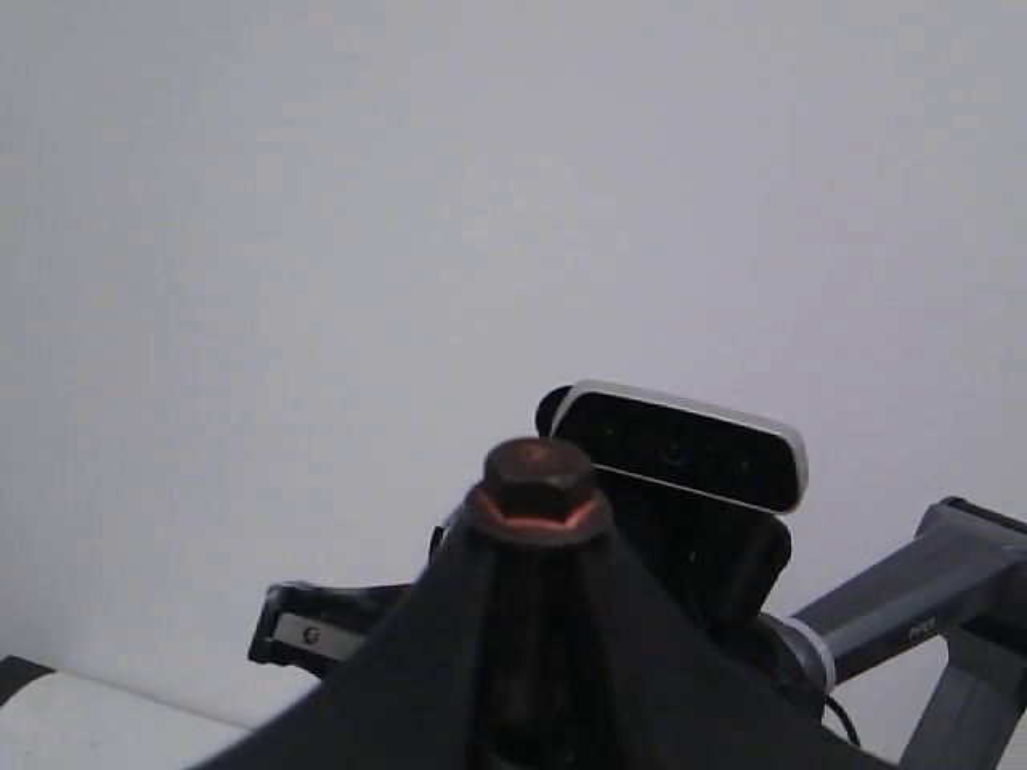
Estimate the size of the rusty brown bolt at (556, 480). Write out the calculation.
True span ≈ 1.6 cm
Edges: (484, 474), (596, 484)
Apparent span = sqrt((596 - 484)^2 + (484 - 474)^2) = 112 px
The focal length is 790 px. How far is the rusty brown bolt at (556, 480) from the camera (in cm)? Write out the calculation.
Depth = focal length * true span / apparent span = 790 * 1.6 / 112 = 11.3 cm
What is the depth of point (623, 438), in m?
0.23
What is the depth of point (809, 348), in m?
0.62
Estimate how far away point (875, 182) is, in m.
0.59
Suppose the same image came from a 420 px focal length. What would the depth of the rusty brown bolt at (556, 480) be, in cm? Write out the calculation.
Depth = focal length * true span / apparent span = 420 * 1.6 / 112 = 6.0 cm
